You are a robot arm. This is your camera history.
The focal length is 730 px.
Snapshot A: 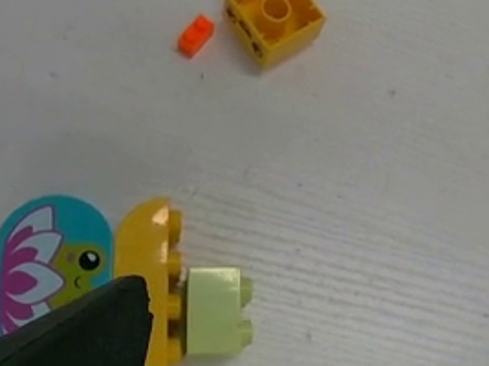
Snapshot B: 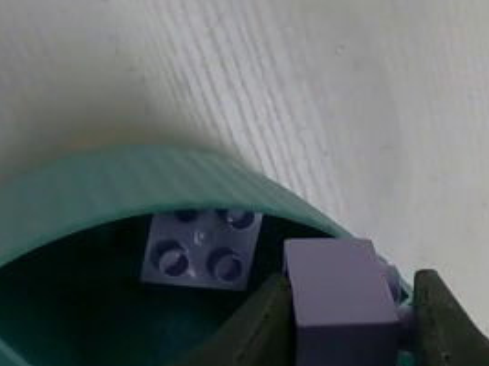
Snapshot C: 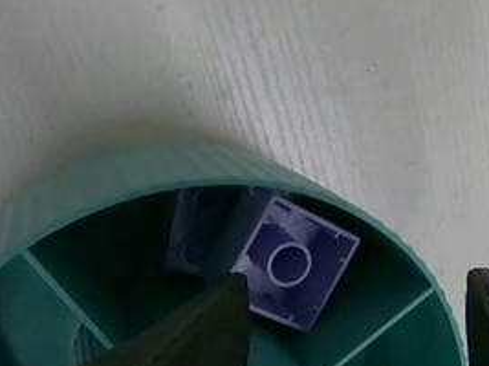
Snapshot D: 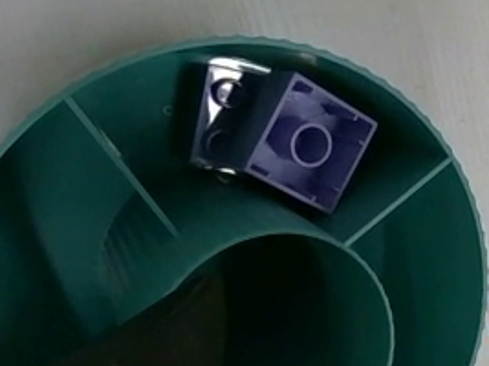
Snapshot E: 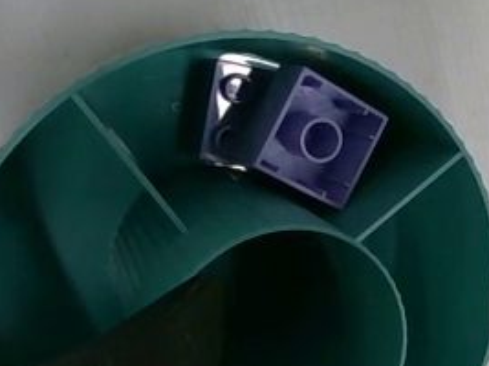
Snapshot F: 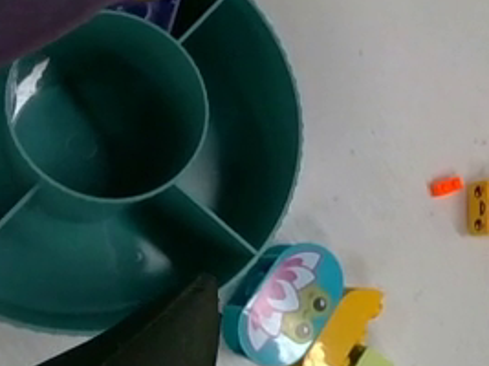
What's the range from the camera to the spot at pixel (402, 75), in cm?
40.9cm
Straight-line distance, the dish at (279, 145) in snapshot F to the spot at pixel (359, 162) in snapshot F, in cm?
10.9cm
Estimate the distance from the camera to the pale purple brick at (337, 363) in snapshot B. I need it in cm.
13.1cm
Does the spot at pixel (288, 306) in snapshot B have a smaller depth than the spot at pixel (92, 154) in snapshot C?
Yep
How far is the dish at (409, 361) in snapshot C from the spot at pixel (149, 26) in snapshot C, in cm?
14.0cm
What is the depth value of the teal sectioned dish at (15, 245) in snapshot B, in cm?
15.1cm
